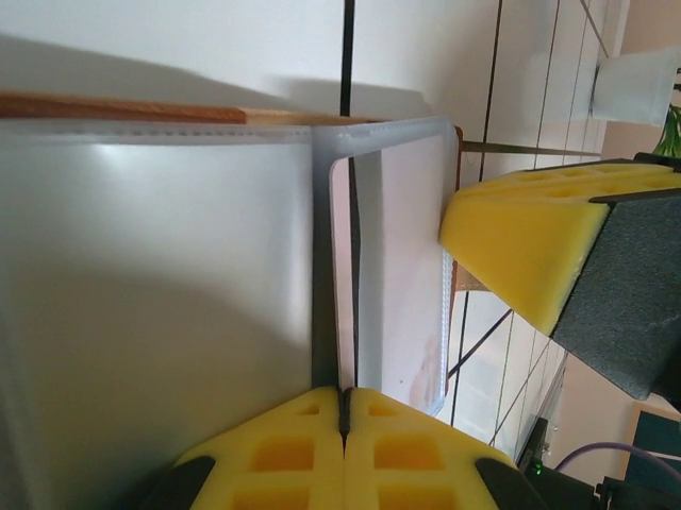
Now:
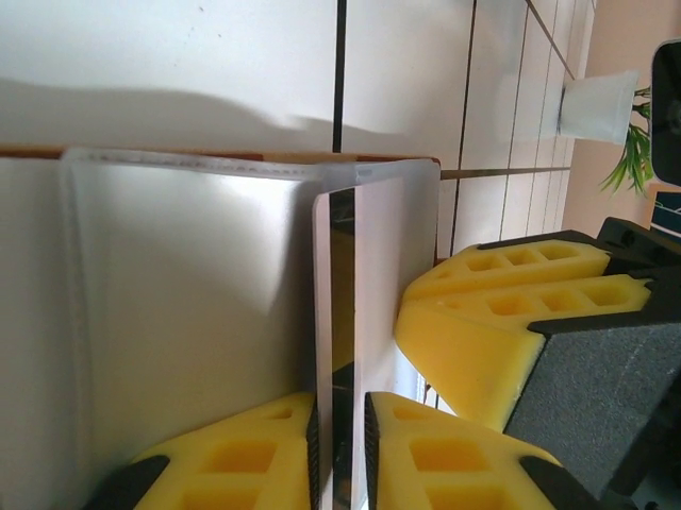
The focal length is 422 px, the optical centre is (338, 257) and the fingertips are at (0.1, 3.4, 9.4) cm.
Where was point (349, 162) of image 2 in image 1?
[359, 124]
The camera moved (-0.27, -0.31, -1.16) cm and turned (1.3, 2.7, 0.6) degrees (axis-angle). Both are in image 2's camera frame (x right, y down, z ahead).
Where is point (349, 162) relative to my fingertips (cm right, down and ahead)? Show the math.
Match in image 1: (359, 124)
Lens distortion: small
Without the rotation = (359, 124) rotated by (-1.3, -2.7, -0.6) degrees = (338, 134)
Parallax in y = 134 - 162 = -28 px
Pixels from centre = 134 - 257 = -123 px
Depth = (focal length * move down - pixels from centre * move ahead) / parallax = (422 * (-0.31) - (-123) * (-1.16)) / (-28) = (-130.82 - 142.68) / (-28) = -273.5 / (-28) = 9.8 cm
Right of the camera = (x - centre x) * depth / focal length = (349 - 338) * 9.8 / 422 = 0.3 cm
Down from the camera = (y - centre y) * depth / focal length = (162 - 257) * 9.8 / 422 = -2.2 cm
From the fingertips = (right, down, depth) - fingertips = (0.3, -2.2, 9.8) - (0.1, 3.4, 9.4) = (0.2, -5.6, 0.4) cm
Is that point where the fingertips would close? no
